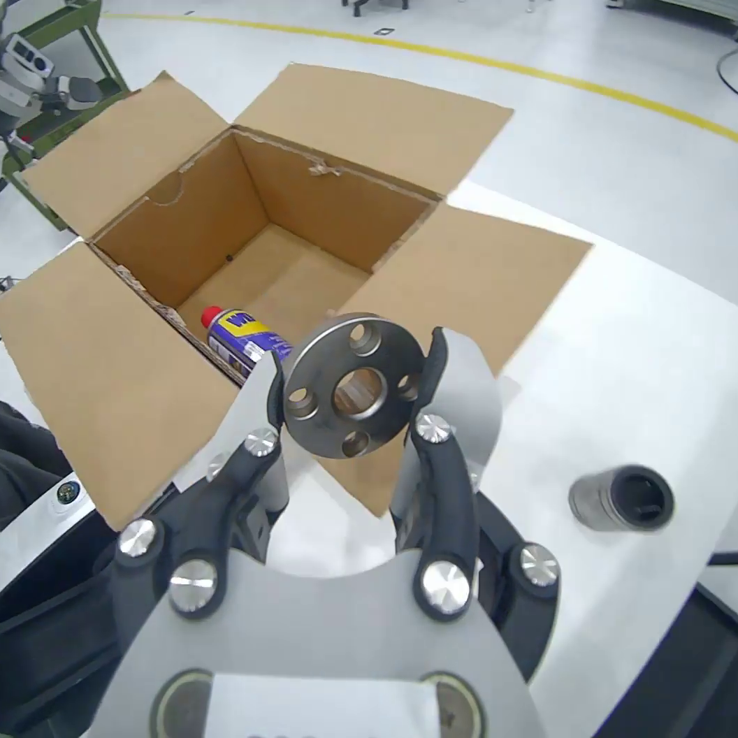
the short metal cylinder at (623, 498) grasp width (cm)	4.7
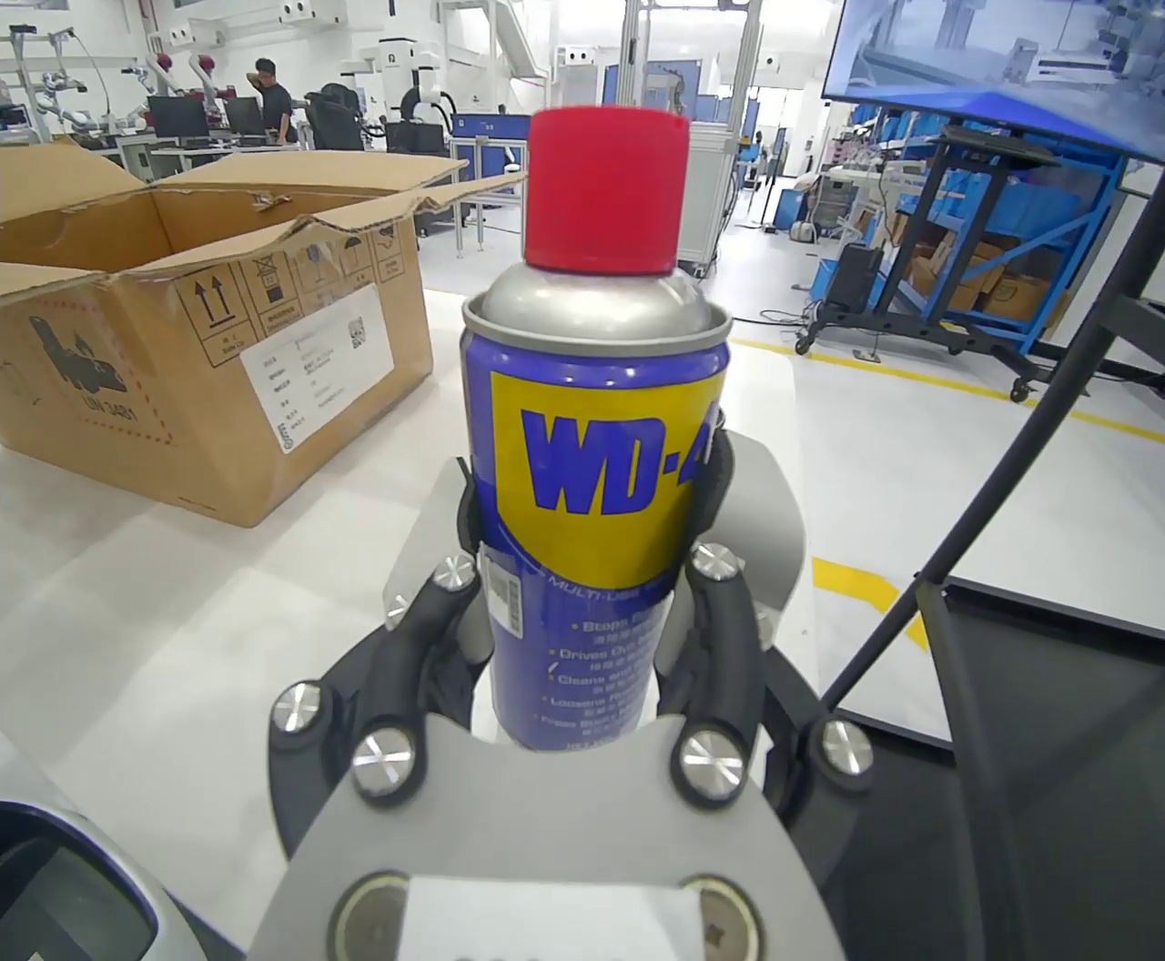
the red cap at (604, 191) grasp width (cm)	3.0
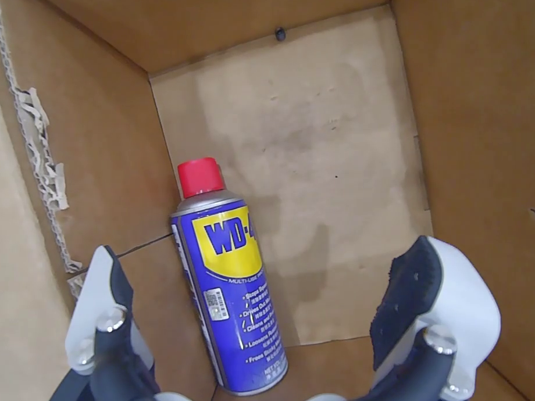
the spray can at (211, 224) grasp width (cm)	5.9
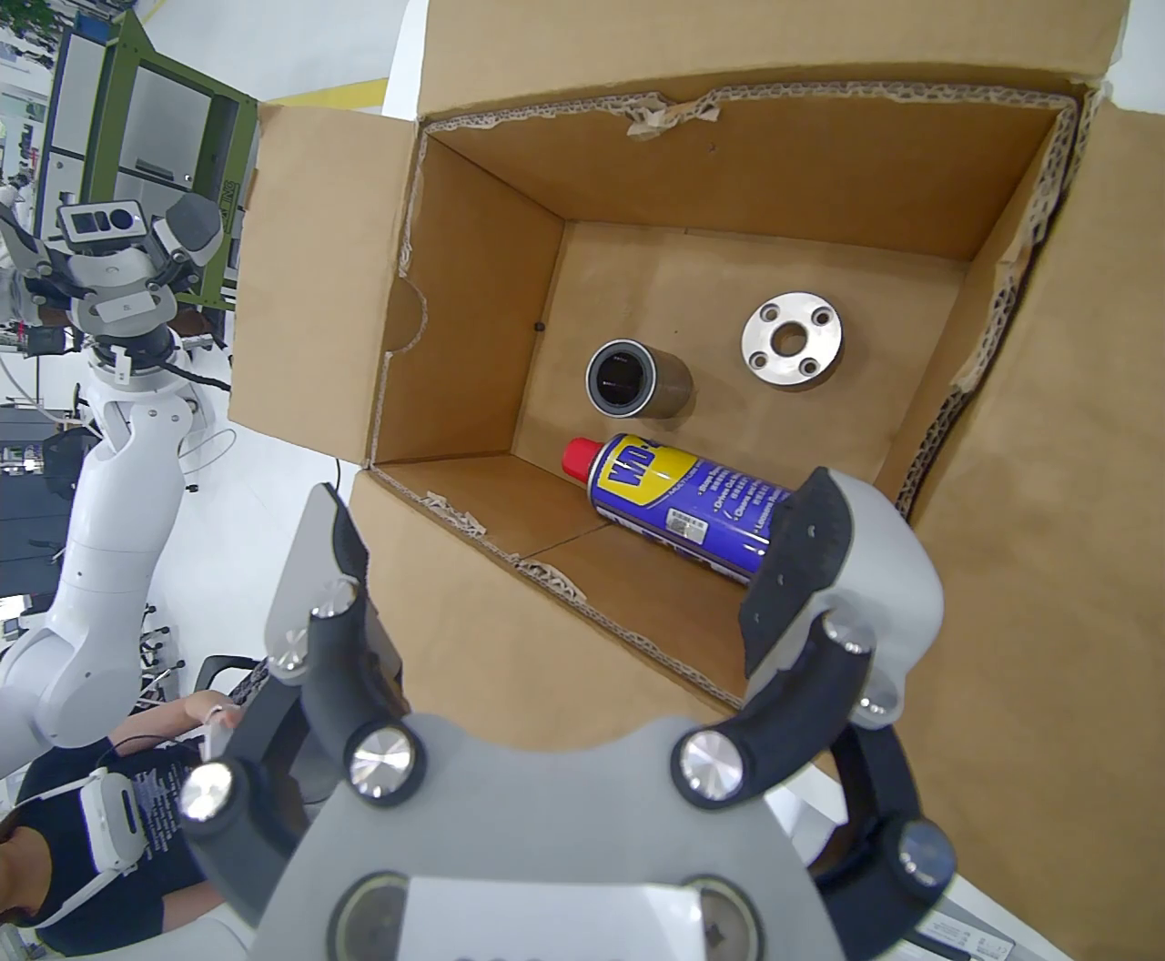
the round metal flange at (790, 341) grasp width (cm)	5.9
